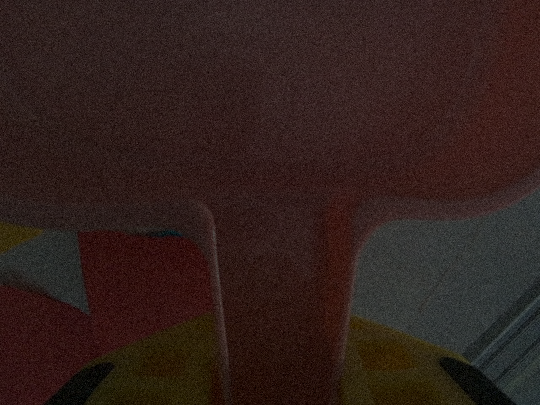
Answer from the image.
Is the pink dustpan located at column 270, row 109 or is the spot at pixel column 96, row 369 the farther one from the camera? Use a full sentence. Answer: Between the pink dustpan located at column 270, row 109 and the spot at pixel column 96, row 369, the greater distance from the camera belongs to the pink dustpan located at column 270, row 109.
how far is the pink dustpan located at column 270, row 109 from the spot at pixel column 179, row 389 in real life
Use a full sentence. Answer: The straight-line distance between the spot at pixel column 179, row 389 and the pink dustpan located at column 270, row 109 is 7 cm.
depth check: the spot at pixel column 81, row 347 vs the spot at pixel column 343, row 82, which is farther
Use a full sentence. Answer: Between the spot at pixel column 343, row 82 and the spot at pixel column 81, row 347, the one that lies farther from the camera is the spot at pixel column 81, row 347.
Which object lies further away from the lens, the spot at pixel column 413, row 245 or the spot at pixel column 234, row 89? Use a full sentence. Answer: Between the spot at pixel column 413, row 245 and the spot at pixel column 234, row 89, the more distant from the lens is the spot at pixel column 413, row 245.
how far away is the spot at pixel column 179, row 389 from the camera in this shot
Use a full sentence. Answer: Measured from the camera, the spot at pixel column 179, row 389 is 6 cm away.
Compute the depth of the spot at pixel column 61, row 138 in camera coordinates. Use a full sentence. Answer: From where the picture was taken, the spot at pixel column 61, row 138 is about 8 cm away.
